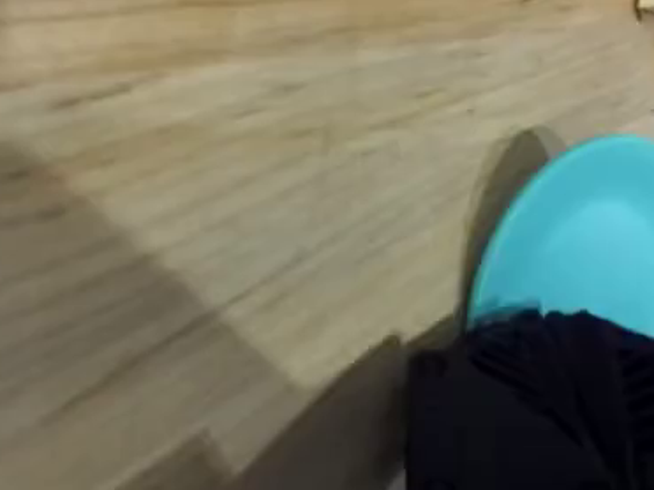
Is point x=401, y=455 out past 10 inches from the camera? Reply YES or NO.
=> NO
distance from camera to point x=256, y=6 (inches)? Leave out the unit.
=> 4.7
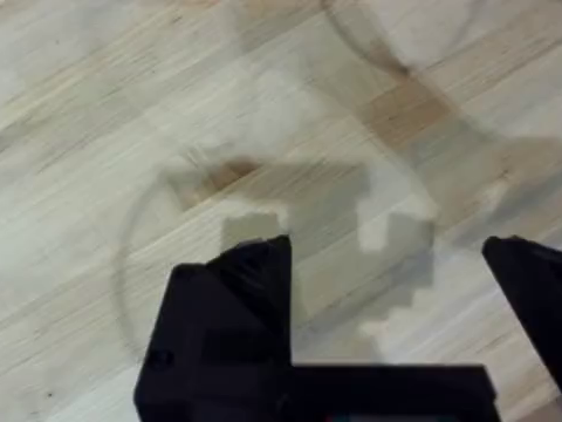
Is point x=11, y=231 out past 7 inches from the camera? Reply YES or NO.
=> YES
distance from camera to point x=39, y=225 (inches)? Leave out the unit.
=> 14.5
